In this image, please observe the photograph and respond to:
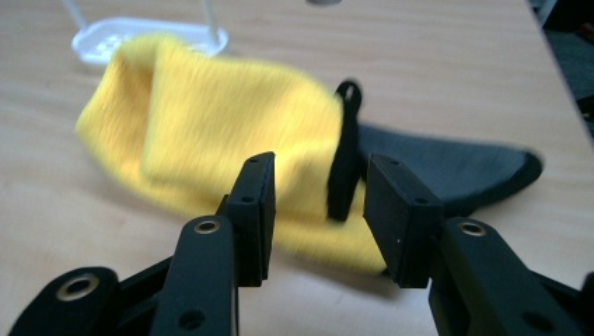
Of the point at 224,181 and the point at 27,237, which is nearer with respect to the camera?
the point at 224,181

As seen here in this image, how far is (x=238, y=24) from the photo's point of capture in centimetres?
37.2

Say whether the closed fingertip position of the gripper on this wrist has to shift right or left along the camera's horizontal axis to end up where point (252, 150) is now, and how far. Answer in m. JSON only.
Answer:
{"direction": "left", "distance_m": 0.031}

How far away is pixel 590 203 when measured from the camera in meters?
0.174

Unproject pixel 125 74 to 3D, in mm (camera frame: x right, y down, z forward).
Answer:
(-106, -58, 188)

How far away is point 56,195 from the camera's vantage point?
0.658ft

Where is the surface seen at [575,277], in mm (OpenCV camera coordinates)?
(136, 54, 147)

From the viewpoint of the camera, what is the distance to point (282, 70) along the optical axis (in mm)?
162

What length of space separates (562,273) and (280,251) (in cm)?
14.1

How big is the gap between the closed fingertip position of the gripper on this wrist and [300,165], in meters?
0.034

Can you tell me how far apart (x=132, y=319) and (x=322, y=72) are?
0.862 feet

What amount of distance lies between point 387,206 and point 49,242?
7.71 inches

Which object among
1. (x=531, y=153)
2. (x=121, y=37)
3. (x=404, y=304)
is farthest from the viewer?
(x=121, y=37)

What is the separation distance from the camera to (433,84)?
0.861 ft

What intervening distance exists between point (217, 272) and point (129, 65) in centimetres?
17.8

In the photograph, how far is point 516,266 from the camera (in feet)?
0.187

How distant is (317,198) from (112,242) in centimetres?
12.2

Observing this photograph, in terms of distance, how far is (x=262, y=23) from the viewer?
370mm

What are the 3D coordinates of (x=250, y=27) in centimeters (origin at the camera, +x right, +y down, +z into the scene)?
(-5.6, -16.9, 36.4)

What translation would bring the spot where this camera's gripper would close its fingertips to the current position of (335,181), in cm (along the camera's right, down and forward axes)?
(1.0, 0.0, 3.5)

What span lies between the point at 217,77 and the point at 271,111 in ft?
0.101

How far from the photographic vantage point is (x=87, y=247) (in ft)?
0.569

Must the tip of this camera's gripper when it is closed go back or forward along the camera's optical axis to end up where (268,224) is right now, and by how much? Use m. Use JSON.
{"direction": "back", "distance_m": 0.031}

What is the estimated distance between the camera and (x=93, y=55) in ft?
0.993

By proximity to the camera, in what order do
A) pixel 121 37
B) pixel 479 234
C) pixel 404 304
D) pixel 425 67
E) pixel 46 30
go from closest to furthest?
pixel 479 234 < pixel 404 304 < pixel 425 67 < pixel 121 37 < pixel 46 30

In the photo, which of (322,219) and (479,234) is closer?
(479,234)

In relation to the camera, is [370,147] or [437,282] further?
[370,147]
